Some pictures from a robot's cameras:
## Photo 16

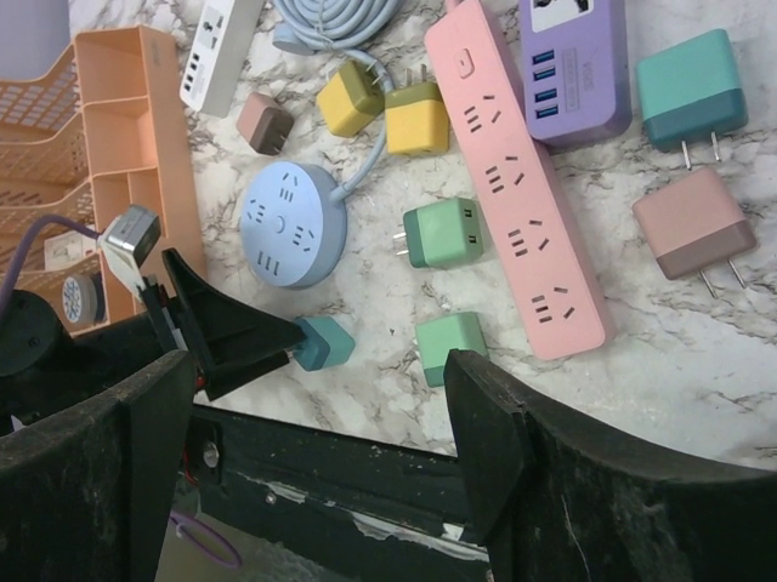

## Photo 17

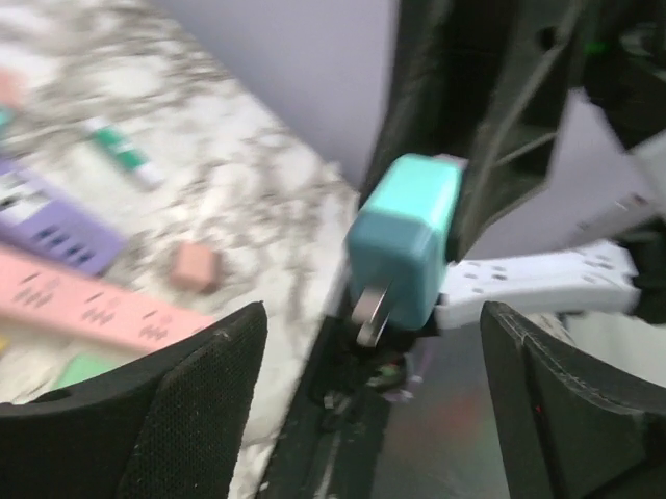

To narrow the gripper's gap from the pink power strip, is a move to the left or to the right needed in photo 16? right
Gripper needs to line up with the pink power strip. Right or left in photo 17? left
